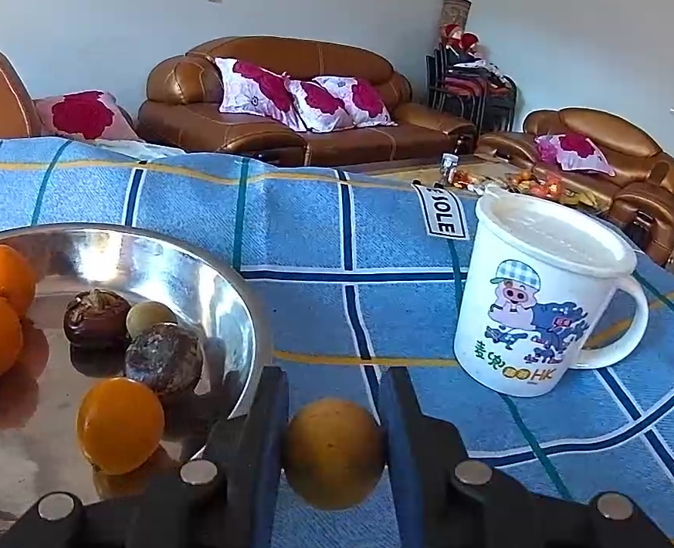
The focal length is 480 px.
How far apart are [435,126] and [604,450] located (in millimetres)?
3246

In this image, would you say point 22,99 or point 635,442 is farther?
point 22,99

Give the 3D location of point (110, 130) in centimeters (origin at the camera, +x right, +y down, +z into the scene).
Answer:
(-92.6, -58.0, 171.7)

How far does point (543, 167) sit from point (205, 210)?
118.02 inches

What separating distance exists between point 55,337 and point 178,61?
2525 mm

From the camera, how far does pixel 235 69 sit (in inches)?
91.10

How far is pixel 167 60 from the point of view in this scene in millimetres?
2385

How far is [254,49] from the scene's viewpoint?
2.570m

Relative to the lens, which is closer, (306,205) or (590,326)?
(590,326)

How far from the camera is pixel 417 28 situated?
3795 millimetres

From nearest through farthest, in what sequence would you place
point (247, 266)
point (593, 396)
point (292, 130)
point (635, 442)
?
point (635, 442) → point (593, 396) → point (247, 266) → point (292, 130)

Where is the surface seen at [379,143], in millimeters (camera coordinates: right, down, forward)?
(244, -745, 2633)

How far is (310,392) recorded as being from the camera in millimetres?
242

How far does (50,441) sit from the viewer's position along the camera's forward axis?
17.7 cm

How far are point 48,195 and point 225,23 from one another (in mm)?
2746

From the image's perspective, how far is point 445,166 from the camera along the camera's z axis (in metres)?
1.743

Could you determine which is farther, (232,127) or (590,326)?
(232,127)

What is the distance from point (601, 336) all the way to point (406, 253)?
15.1cm

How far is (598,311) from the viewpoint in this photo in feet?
0.758

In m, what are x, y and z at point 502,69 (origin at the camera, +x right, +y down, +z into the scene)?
(1.499, -1.829, 3.818)

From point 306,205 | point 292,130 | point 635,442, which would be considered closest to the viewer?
point 635,442

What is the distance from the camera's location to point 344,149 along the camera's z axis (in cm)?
241.5

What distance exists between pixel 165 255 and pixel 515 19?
438.0cm
